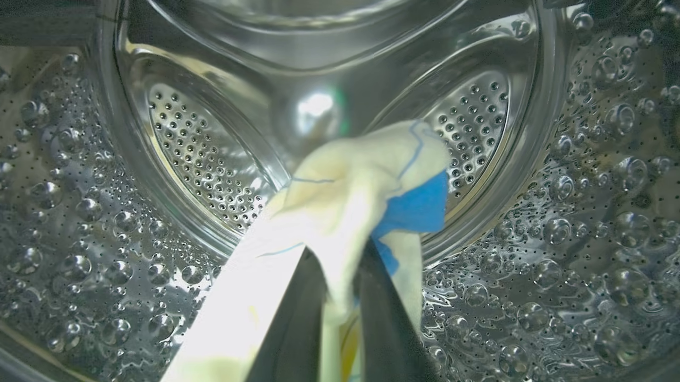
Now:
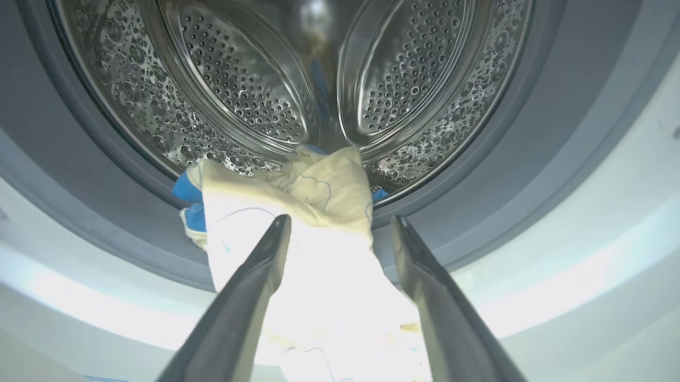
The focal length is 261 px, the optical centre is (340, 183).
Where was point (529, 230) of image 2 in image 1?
out of view
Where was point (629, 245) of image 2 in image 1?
out of view
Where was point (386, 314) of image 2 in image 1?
out of view
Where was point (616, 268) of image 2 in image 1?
out of view
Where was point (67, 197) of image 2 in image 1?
out of view
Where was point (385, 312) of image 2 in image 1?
out of view
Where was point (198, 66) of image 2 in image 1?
[164, 150]
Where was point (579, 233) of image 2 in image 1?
out of view
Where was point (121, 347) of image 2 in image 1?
out of view
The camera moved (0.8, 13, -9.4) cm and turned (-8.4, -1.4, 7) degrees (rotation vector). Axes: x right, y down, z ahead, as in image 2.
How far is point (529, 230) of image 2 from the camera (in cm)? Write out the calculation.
In image 1: out of view, so can't triangulate
Depth by eye ≈ 15.7 cm
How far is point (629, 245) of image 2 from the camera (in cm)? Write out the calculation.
In image 1: out of view, so can't triangulate
Depth by eye ≈ 14.5 cm
